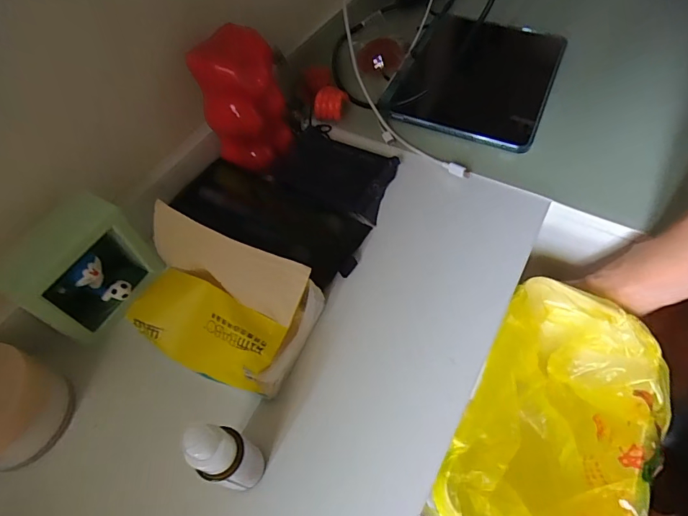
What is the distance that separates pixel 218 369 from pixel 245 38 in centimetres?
30.0

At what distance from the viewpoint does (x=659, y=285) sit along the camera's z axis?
0.380 metres

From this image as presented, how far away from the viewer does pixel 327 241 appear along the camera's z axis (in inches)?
16.25

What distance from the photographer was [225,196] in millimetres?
452

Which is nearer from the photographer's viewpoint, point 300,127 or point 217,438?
point 217,438

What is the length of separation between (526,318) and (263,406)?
0.251m

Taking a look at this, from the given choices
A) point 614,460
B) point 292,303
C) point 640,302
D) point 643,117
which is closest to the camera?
point 292,303

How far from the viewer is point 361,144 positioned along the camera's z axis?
50.0 centimetres

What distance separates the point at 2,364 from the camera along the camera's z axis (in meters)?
0.313

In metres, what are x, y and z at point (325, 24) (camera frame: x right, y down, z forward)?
(-0.025, -0.303, 0.543)

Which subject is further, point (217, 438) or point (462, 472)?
point (462, 472)

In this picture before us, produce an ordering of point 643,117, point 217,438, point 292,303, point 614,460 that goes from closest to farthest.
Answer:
point 217,438 → point 292,303 → point 614,460 → point 643,117

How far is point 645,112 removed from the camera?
0.849 m

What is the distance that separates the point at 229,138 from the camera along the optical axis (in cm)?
44.5

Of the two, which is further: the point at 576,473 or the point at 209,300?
the point at 576,473

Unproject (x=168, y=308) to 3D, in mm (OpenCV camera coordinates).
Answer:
(-140, 40, 334)

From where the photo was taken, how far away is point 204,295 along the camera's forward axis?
0.329 m

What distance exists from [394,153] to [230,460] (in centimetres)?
36.4

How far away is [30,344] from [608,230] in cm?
55.7

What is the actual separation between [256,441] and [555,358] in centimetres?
31.3

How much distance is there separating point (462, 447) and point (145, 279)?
0.319 meters

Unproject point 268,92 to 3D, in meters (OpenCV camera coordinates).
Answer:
(-0.076, -0.165, 0.416)

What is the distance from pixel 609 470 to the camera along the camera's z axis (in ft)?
1.131
